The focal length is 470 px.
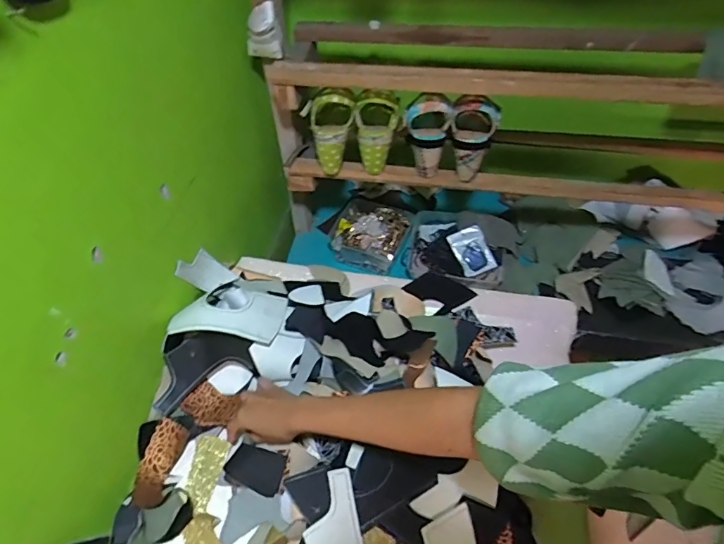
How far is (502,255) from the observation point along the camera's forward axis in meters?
1.001

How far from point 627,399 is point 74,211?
0.504m

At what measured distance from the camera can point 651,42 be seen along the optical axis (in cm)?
76.0

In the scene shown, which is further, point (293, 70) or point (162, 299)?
point (293, 70)

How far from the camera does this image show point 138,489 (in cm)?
62.1

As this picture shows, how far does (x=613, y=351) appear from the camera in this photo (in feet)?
2.999

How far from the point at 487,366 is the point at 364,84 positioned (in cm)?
48.6

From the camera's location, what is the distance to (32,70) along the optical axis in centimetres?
39.8

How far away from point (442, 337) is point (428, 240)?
0.400 metres

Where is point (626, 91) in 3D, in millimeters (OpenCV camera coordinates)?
(379, -260, 699)

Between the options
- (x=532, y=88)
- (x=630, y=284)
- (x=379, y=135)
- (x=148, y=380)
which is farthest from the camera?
(x=630, y=284)

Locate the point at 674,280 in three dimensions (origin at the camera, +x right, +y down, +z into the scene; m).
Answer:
(0.633, 0.016, 0.993)

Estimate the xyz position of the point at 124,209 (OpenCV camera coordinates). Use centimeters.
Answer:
(-29.0, -7.6, 56.4)

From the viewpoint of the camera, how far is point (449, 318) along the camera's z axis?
75.7 cm

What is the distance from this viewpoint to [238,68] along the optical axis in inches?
34.17

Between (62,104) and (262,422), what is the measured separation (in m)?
0.409

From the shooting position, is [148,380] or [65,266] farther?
[148,380]

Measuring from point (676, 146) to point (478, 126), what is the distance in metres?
0.358

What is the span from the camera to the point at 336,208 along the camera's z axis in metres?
1.233

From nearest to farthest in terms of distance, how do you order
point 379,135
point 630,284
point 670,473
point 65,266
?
point 670,473 < point 65,266 < point 379,135 < point 630,284

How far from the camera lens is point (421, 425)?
1.518 feet

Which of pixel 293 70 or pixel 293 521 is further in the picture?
pixel 293 70

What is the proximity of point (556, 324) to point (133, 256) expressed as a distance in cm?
65.4
